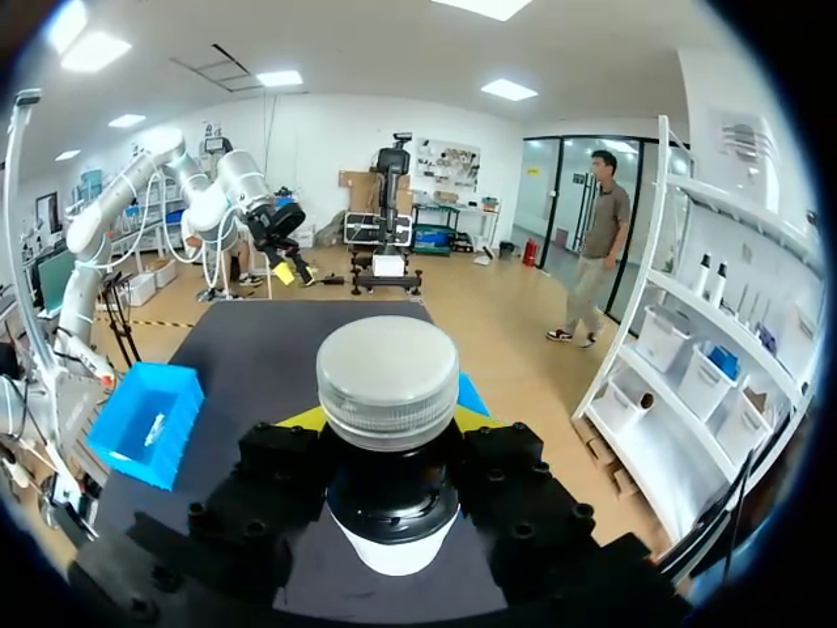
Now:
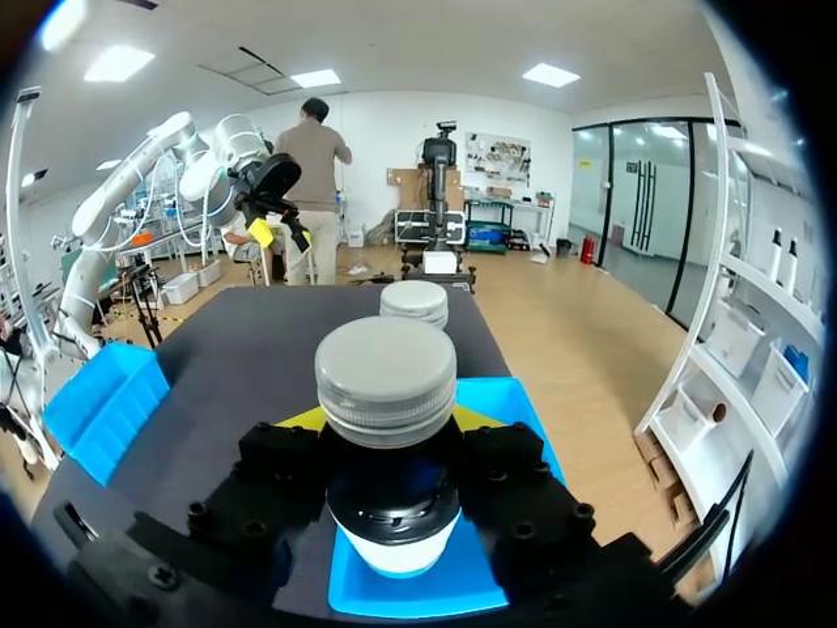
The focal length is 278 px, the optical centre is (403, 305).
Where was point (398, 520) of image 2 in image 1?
moved
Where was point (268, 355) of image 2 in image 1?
[281, 363]
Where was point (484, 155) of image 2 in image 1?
[434, 160]
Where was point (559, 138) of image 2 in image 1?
[509, 146]
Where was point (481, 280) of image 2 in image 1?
[427, 282]
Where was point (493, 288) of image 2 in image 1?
[438, 289]
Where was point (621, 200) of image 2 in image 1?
[566, 208]
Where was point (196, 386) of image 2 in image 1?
[228, 394]
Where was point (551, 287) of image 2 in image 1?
[493, 288]
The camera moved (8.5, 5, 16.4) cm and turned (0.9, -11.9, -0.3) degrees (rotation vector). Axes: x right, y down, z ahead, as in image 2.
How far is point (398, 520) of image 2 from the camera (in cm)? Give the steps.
Match in image 1: it moved, so can't triangulate
Depth: about 7.8 cm
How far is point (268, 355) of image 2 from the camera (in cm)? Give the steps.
Match in image 1: (281, 363)
Lens distortion: too large to triangulate
Depth: about 42.8 cm
